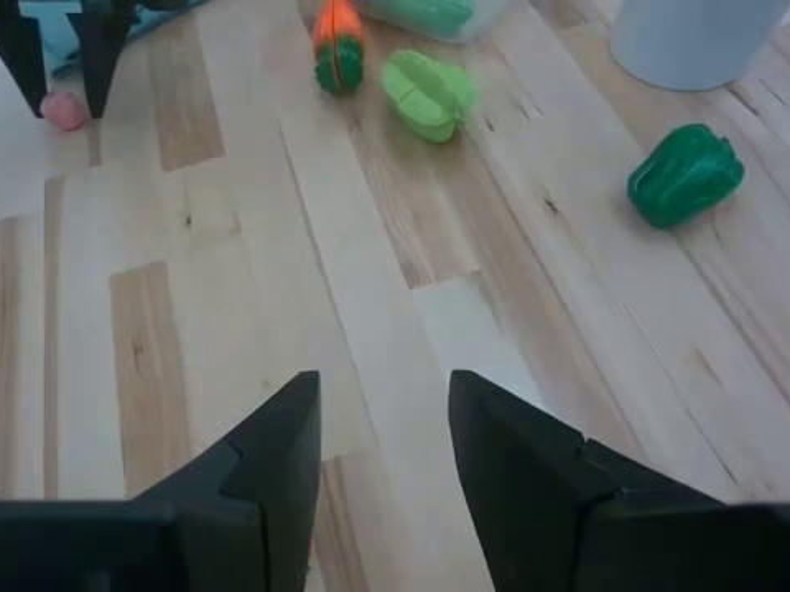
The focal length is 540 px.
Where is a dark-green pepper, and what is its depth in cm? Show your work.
Pixel: (690, 173)
Opposite edges: (660, 141), (705, 208)
Apparent span = sqrt((705 - 660)^2 + (208 - 141)^2) = 81 px
Actual span ≈ 4.5 cm
Distance = focal length * actual span / apparent span = 540 * 4.5 / 81 = 30.0 cm
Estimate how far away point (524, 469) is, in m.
0.073
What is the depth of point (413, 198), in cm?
34.7
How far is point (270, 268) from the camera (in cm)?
33.3
